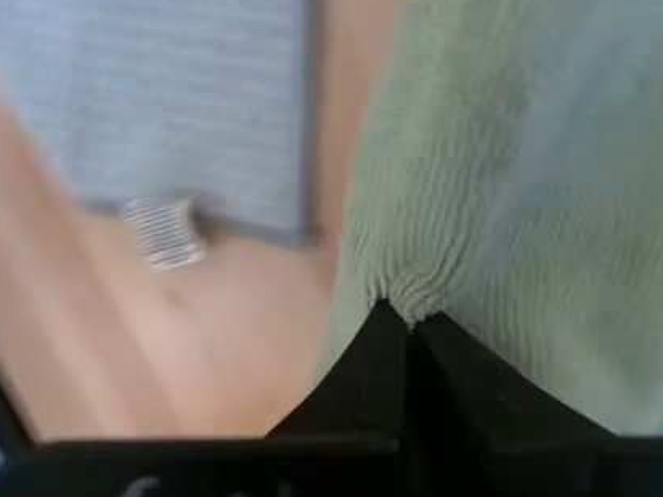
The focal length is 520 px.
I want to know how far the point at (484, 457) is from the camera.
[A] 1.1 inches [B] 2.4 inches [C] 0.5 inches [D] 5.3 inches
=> B
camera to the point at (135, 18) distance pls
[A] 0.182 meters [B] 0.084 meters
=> A
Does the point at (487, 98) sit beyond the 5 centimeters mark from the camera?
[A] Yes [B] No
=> A
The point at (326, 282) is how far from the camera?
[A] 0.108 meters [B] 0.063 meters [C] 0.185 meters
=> C
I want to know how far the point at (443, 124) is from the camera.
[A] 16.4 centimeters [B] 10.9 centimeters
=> B
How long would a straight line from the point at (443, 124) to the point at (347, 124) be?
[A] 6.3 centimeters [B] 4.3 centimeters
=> A
